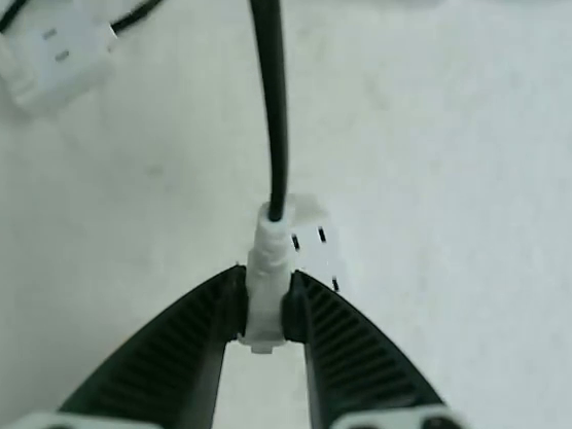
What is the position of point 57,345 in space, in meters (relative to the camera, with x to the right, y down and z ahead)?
(-0.106, 0.061, 0.216)

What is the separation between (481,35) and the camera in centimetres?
23.1

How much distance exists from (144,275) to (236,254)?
44 mm

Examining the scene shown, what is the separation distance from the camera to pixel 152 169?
226 millimetres

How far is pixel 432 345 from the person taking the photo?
21.4 cm

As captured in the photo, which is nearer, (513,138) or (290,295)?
(290,295)

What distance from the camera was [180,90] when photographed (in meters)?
0.230

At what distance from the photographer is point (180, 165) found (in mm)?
226

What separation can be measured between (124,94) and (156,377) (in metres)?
0.175

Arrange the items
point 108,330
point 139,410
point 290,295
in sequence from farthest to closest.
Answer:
point 108,330 → point 290,295 → point 139,410

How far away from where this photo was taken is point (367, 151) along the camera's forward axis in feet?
0.739

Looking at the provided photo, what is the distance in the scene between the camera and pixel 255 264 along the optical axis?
0.125m

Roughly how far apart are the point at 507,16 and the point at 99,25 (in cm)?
20.1

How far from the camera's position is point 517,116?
8.91 inches

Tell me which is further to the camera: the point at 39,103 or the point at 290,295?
the point at 39,103

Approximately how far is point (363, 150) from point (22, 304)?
0.582ft

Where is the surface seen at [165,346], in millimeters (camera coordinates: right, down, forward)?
(-26, 28, 99)

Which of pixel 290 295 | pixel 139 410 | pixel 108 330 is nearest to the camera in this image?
pixel 139 410

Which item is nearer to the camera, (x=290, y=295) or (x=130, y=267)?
(x=290, y=295)

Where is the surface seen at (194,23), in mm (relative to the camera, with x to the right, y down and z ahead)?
(-45, -95, 234)

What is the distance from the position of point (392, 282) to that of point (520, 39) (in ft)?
0.443

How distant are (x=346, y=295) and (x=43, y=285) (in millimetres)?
143

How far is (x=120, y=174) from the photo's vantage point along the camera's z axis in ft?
0.742
